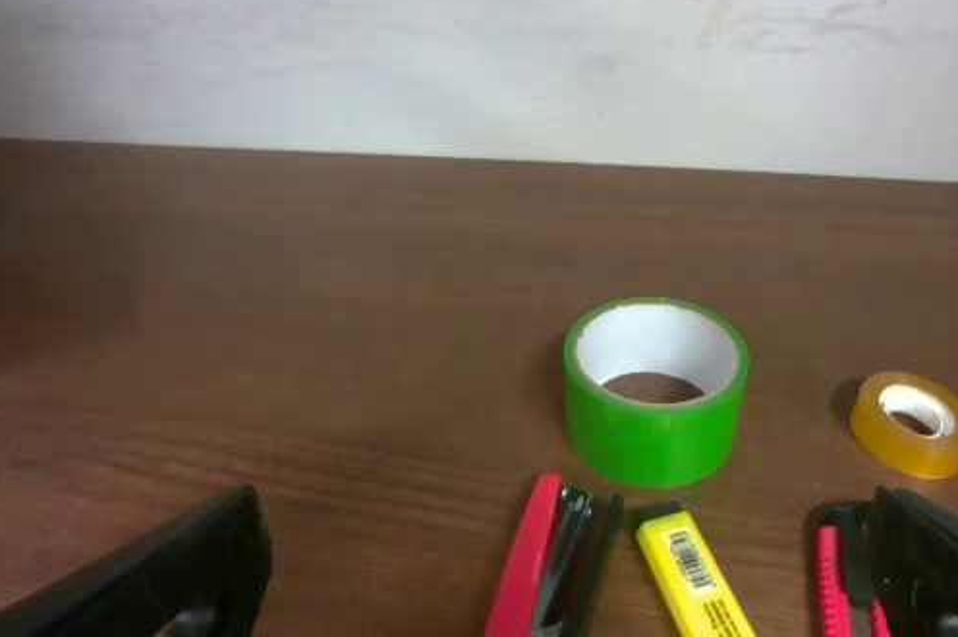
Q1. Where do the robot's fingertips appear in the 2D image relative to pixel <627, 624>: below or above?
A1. above

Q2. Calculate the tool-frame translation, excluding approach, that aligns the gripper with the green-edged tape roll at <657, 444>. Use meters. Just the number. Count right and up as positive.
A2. (+0.037, -0.109)

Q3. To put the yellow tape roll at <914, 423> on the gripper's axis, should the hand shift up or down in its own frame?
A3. down

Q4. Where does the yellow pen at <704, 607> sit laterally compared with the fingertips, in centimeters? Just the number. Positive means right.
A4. +4.9

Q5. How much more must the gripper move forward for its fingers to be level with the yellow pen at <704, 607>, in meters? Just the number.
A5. 0.090

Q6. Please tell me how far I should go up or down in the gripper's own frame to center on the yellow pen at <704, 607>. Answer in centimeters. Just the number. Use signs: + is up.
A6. -13.3

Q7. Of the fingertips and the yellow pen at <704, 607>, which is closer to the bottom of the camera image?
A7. the yellow pen at <704, 607>

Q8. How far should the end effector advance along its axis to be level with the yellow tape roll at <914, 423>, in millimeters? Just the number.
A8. 192

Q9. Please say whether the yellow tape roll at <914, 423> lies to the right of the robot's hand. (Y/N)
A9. Y

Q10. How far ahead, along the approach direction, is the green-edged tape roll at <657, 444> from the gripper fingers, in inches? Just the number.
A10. 6.0

